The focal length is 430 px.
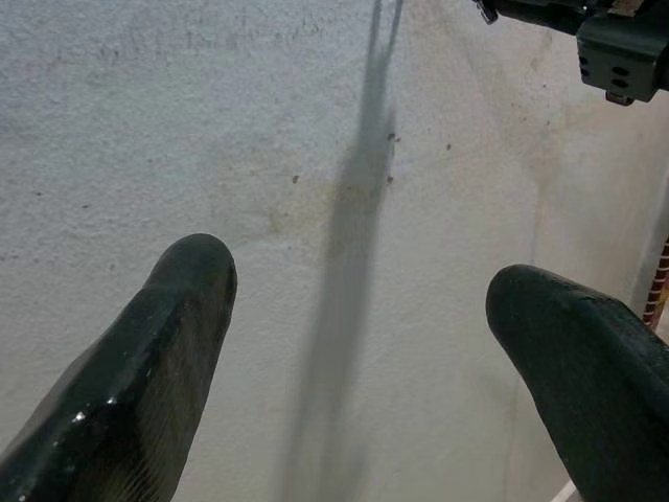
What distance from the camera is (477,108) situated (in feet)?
0.869

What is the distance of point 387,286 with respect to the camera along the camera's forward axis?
0.911 ft

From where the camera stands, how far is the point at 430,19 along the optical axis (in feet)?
0.721

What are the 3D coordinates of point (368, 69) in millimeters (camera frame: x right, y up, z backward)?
(15, 89, -210)

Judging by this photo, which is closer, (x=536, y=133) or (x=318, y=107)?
(x=318, y=107)

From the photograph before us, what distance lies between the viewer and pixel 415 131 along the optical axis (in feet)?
0.797

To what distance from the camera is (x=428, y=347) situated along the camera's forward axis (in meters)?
0.330

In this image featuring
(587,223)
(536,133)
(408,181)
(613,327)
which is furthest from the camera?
(587,223)

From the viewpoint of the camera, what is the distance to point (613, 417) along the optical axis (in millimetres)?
64

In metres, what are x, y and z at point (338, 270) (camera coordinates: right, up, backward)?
(0.000, -0.012, -0.247)

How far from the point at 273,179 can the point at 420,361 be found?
201mm

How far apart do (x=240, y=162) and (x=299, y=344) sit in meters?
0.115

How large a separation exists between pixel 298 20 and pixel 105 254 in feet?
0.415

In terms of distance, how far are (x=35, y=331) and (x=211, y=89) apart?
118 mm

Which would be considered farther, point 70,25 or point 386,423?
point 386,423

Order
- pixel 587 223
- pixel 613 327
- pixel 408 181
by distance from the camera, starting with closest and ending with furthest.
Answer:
pixel 613 327
pixel 408 181
pixel 587 223

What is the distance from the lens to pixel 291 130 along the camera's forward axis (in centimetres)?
19.7

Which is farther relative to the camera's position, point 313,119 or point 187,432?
point 313,119

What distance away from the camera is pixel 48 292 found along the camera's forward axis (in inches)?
6.41

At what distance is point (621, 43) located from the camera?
0.466ft

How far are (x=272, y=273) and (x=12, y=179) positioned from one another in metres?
0.115

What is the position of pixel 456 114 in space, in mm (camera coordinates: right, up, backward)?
(71, 81, -256)

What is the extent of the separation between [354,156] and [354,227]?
0.135 ft
